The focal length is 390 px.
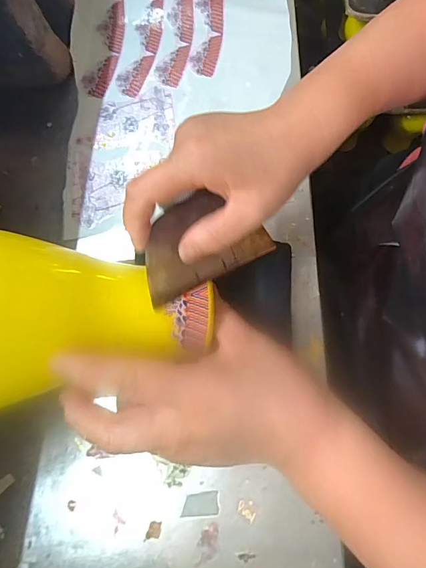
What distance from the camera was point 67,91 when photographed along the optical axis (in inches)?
17.88

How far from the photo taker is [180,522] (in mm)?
369

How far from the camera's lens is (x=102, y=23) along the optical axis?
18.36 inches

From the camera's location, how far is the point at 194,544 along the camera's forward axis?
0.365 m

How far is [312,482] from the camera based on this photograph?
0.858 ft

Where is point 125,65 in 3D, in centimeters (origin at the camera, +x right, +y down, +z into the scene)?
(-10.5, -26.9, 45.1)

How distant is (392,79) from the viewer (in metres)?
0.249

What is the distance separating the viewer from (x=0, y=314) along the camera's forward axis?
0.838ft

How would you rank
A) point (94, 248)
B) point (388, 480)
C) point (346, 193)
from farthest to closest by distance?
point (346, 193), point (94, 248), point (388, 480)

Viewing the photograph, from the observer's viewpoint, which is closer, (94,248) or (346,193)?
(94,248)

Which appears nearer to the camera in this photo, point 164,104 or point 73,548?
point 73,548

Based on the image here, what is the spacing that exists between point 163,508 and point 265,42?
479 mm

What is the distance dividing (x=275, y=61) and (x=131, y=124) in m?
0.184

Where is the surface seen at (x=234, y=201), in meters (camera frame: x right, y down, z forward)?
(0.015, -0.055, 0.241)

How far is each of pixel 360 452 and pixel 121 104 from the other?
1.340ft

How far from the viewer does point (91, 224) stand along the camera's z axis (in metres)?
0.423

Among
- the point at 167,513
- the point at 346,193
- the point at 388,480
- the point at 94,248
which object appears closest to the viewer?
the point at 388,480

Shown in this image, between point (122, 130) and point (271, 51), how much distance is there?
0.199 m

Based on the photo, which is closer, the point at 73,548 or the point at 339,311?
the point at 73,548

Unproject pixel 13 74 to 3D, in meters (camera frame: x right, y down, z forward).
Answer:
(-0.217, -0.238, 0.434)

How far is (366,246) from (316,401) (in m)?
0.178

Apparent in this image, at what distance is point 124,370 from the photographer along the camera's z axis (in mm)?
250

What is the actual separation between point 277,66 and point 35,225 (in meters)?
0.315
